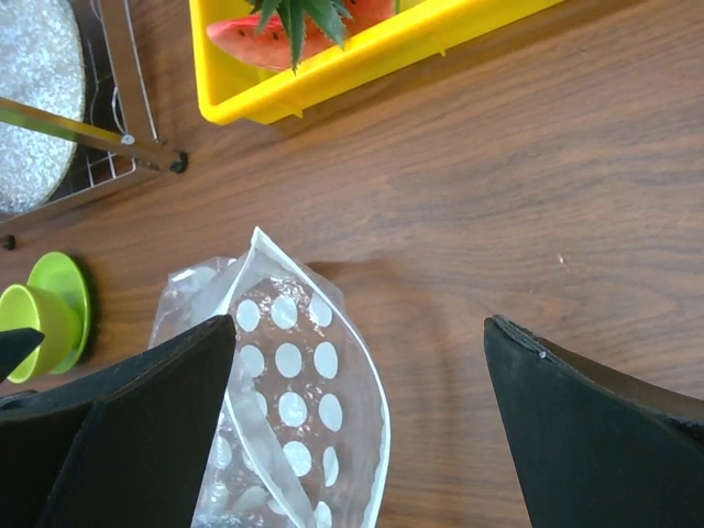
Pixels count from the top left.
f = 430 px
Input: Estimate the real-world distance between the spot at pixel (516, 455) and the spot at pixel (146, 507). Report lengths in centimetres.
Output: ~9.2 centimetres.
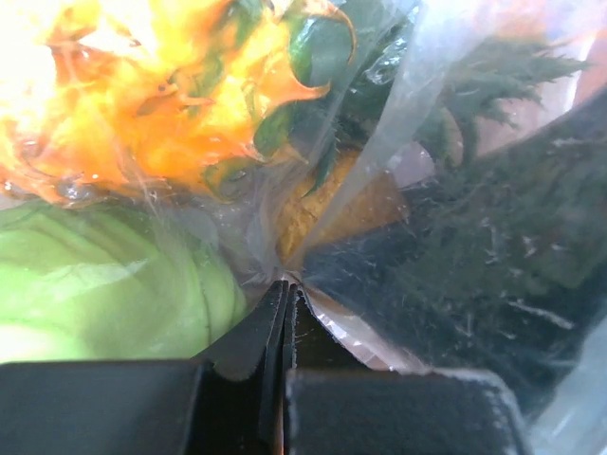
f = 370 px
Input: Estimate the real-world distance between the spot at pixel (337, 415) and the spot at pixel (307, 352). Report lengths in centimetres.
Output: ~5.1 centimetres.
